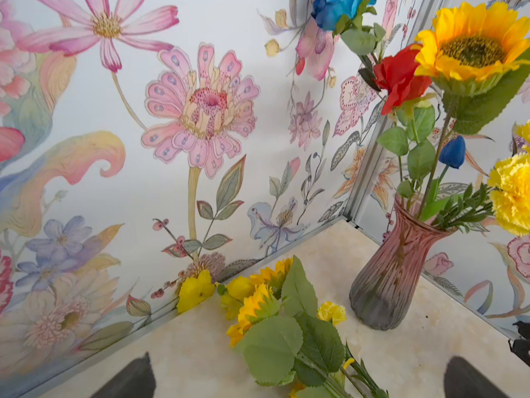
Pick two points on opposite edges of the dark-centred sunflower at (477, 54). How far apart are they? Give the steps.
True size ≈ 7.1 cm
Edges: (477, 6), (477, 94)
Size in pixels = 94 − 6 = 88 px
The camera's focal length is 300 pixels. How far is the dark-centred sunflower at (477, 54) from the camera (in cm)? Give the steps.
Distance from the camera = focal length × true size / size in pixels = 300 × 7.1 / 88 = 24.2 cm
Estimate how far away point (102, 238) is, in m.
0.32
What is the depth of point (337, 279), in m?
0.60
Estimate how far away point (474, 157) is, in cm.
62.6
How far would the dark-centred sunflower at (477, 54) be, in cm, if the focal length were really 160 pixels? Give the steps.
Distance from the camera = focal length × true size / size in pixels = 160 × 7.1 / 88 = 12.9 cm
